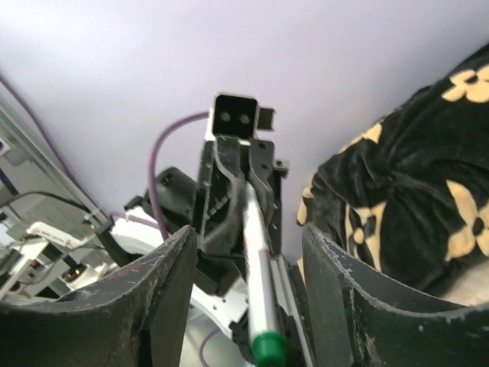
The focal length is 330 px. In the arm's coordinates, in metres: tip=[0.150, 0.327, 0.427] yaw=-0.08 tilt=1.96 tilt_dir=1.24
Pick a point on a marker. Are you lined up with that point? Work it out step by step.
Marker: pixel (267, 339)
Where the gripper would land if it went straight down: (254, 237)
Offset right in the image ≈ 0.005 m
Offset up in the image ≈ -0.059 m
Image right, in the arm's axes = (cos(yaw), sin(yaw)) = (cos(-0.08), sin(-0.08)) = (0.997, -0.080)
Image up, in the arm's axes = (-sin(yaw), cos(yaw)) = (0.080, 0.997)
Move = offset right × image right + offset up × image up = 0.005 × (0.997, -0.080) + (-0.059) × (0.080, 0.997) = (0.000, -0.059) m
New position = tip + move = (0.150, 0.327) + (0.000, -0.059) = (0.150, 0.268) m
Distance to move = √(0.000² + (-0.059)²) = 0.059 m
Lined up (within 0.02 m)? 0.059 ≥ 0.02, so no
